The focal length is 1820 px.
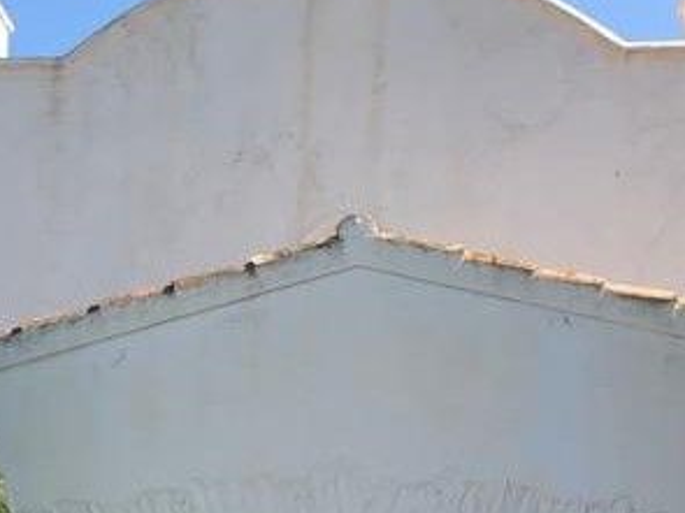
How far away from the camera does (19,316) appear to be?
918 cm

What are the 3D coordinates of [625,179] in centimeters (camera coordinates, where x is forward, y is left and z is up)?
(926, -144, 39)

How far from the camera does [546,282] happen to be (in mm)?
6212

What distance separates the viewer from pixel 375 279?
245 inches

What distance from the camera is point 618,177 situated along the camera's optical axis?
30.4ft

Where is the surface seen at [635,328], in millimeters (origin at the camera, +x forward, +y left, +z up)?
(6219, -992, -242)

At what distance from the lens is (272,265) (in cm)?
623

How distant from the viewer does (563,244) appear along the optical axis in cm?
911

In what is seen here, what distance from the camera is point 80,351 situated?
6270 millimetres

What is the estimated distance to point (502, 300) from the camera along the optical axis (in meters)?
6.21

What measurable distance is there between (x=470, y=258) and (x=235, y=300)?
81 cm

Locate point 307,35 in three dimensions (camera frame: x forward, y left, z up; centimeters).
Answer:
(947, 18, 115)

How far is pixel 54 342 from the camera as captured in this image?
20.5ft
